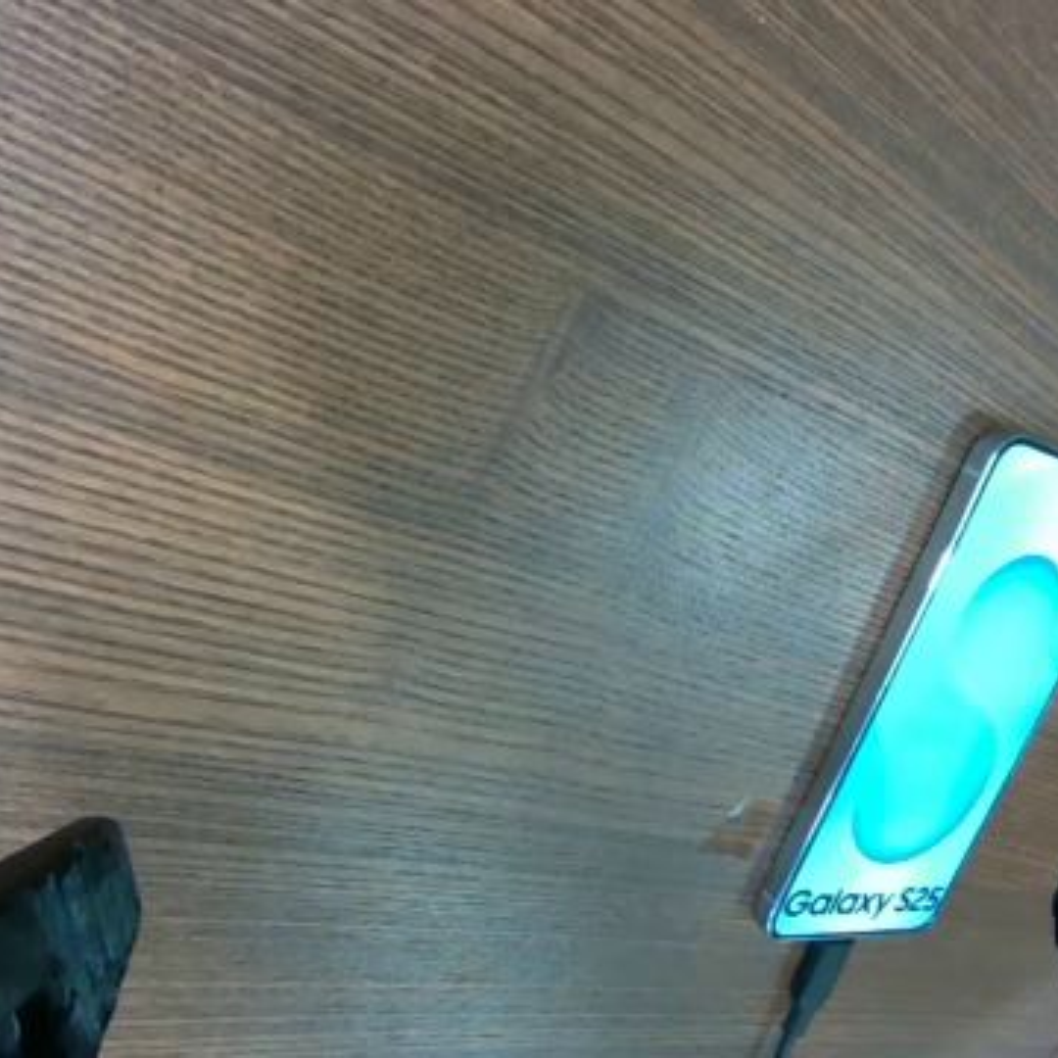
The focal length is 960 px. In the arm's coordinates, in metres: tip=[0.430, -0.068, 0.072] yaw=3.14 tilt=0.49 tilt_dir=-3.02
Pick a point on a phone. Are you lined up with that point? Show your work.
Phone: at (1044, 515)
Where the gripper would land: (371, 556)
Offset right in the picture ≈ 0.167 m
Offset up in the picture ≈ -0.020 m, after correcting for the viewing angle (in raw pixels, the point is above the landing spot)
Picture right, in the arm's axes = (cos(yaw), sin(yaw)) = (cos(3.14), sin(3.14)) = (-1.000, 0.002)
Picture up, in the arm's axes = (-sin(yaw), cos(yaw)) = (-0.002, -1.000)
Move = offset right * picture right + offset up * picture up = 0.167 * (-1.000, 0.002) + (-0.020) * (-0.002, -1.000) = (-0.167, 0.020) m
Goal = tip + move = (0.430, -0.068) + (-0.167, 0.020) = (0.263, -0.048) m
Length of the move = sqrt((-0.167)^2 + 0.020^2) = 0.168 m
Lined up (within 0.02 m)? 0.168 >= 0.02, so no
